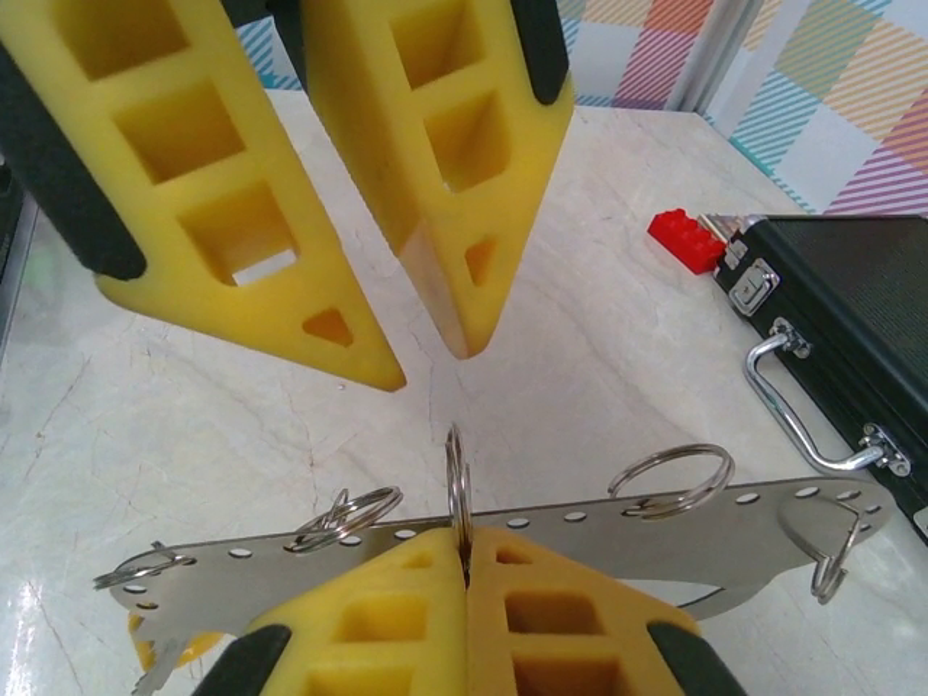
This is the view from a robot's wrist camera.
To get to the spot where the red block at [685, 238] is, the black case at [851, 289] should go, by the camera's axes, 81 millimeters left, 53 millimeters up and 92 millimeters forward.
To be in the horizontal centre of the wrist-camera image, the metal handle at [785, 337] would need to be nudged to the left.
